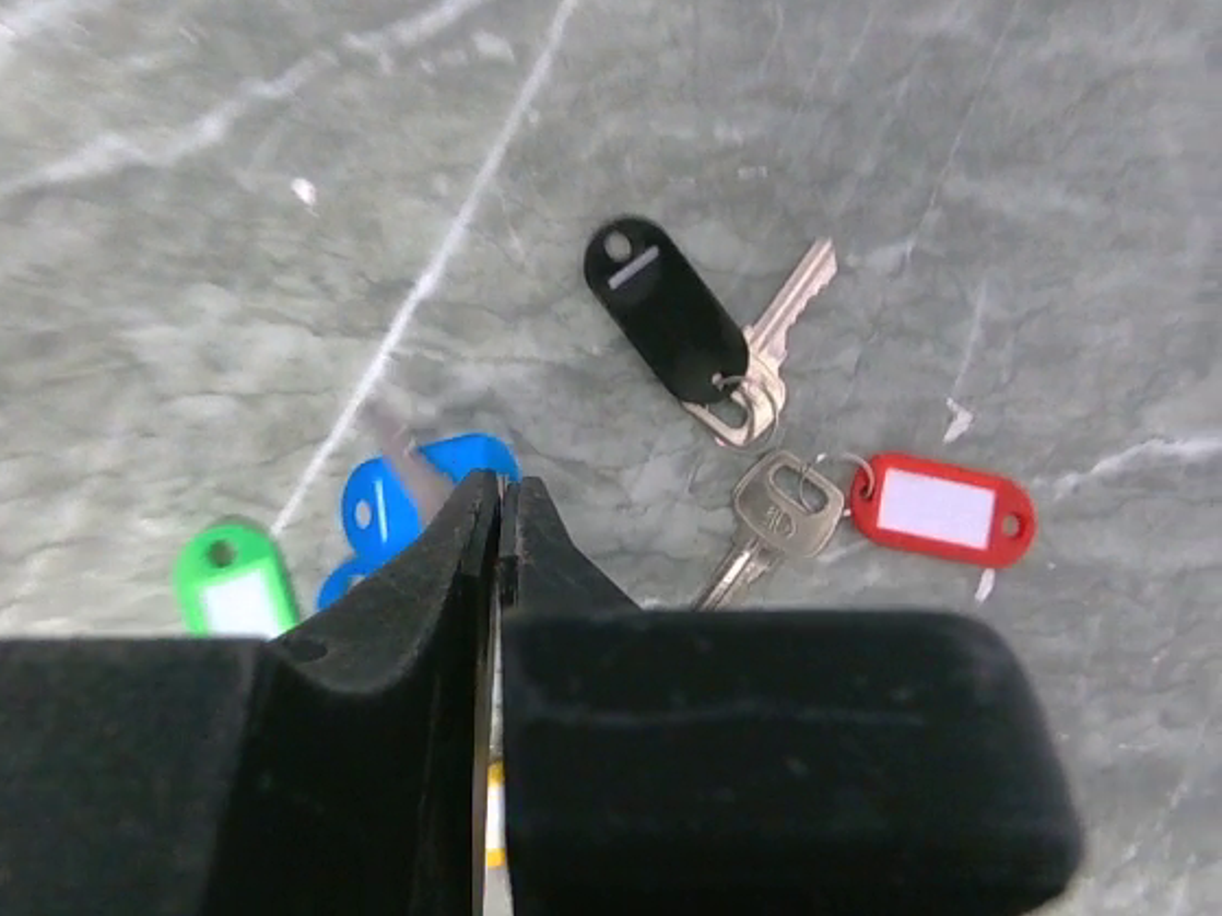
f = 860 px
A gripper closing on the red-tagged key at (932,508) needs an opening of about 21 millimeters.
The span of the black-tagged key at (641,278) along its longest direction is 44 millimeters.
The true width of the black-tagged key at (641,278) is 21 millimeters.
